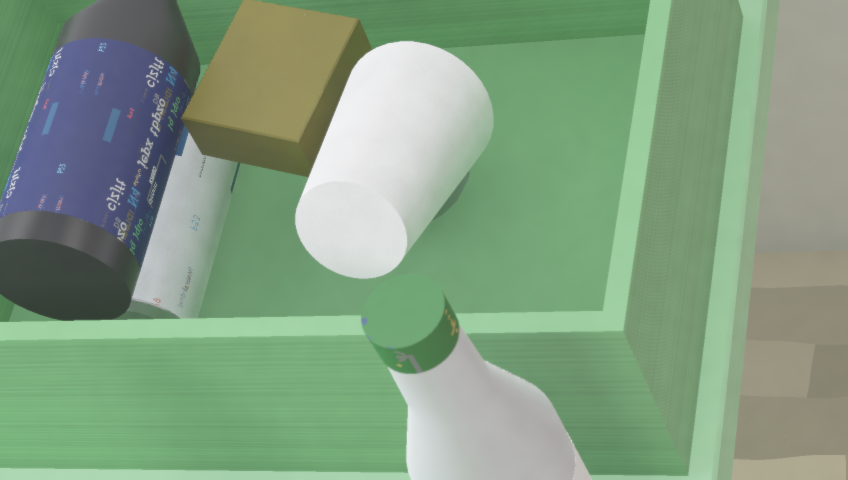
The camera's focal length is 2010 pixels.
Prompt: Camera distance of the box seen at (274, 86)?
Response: That's 37.1 in.

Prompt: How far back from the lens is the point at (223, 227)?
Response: The point at (223, 227) sits about 41.0 in away.

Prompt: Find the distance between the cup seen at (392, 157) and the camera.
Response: I'd say 33.4 in.

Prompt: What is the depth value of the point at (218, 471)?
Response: The depth is 37.7 in.

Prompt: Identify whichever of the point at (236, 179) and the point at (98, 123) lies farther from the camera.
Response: The point at (236, 179) is the farther one.

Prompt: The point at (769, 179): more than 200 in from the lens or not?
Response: No

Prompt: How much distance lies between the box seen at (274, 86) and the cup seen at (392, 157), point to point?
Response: That's roughly 4.6 in.

